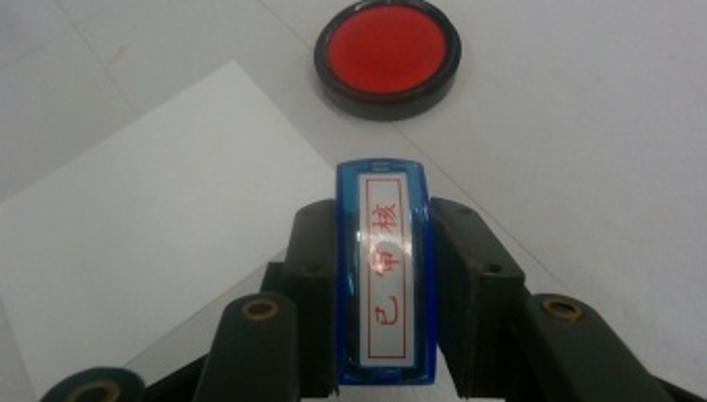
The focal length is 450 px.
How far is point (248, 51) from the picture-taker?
0.790 feet

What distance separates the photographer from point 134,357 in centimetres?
17.3

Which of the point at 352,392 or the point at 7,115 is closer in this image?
the point at 352,392

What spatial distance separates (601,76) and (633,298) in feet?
0.35

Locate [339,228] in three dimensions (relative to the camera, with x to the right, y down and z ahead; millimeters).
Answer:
(-3, 6, 96)

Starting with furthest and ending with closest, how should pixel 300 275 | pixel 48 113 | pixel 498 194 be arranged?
1. pixel 48 113
2. pixel 498 194
3. pixel 300 275

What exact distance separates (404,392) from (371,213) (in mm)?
92

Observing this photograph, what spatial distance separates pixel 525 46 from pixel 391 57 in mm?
68

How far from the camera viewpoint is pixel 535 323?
6.8 centimetres

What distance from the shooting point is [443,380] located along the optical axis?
0.526 ft

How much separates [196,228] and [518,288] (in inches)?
6.10

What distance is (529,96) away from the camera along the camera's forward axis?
212mm

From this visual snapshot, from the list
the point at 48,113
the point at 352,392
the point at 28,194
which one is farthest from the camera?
the point at 48,113

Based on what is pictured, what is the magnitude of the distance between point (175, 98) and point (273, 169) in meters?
0.07

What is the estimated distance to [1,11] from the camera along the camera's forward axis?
0.27 m

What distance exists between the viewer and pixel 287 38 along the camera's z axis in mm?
242

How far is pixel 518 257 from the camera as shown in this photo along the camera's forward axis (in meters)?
0.18

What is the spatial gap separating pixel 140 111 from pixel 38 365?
4.93 inches

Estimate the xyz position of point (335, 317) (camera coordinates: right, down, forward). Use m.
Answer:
(-0.003, 0.020, 0.078)

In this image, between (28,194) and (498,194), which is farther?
(28,194)

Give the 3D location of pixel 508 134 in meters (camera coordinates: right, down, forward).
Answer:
(0.069, -0.029, 0.203)

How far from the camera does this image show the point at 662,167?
0.623ft

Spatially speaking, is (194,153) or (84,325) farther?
(194,153)
